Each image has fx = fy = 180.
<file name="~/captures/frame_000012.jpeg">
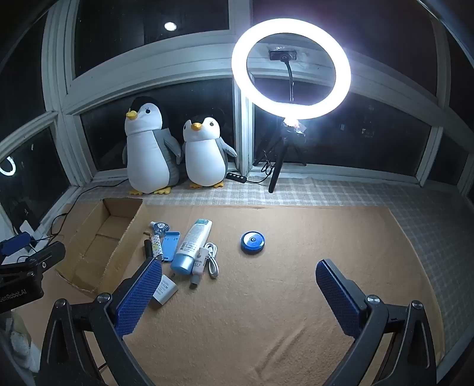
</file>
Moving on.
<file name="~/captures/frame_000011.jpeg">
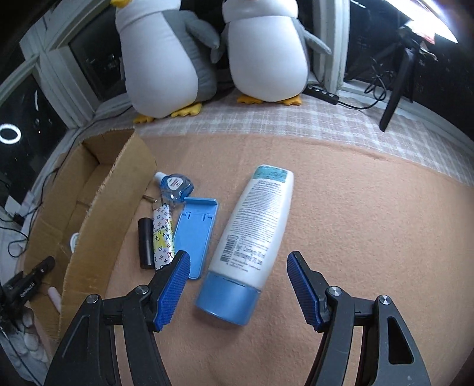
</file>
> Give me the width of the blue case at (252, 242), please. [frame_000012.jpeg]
5.0 centimeters
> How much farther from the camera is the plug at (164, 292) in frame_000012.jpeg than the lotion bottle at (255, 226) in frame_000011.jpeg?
13.7 centimeters
